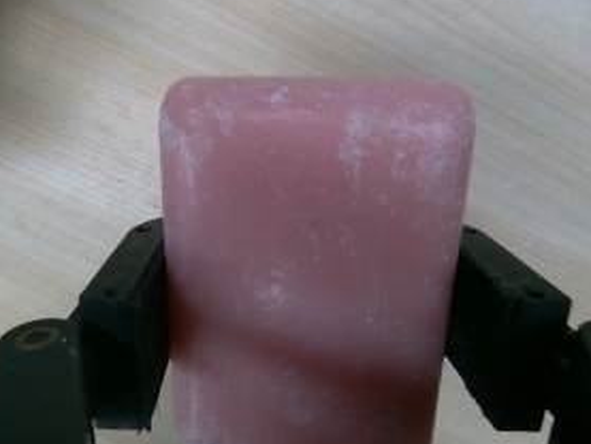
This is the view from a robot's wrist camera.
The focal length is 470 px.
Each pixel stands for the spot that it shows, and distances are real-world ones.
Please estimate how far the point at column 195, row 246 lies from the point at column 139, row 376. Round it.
2 cm
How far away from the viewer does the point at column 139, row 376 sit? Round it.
7 cm
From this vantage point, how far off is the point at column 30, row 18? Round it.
13 cm
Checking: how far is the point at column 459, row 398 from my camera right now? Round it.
17 cm
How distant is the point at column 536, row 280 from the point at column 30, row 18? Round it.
15 cm
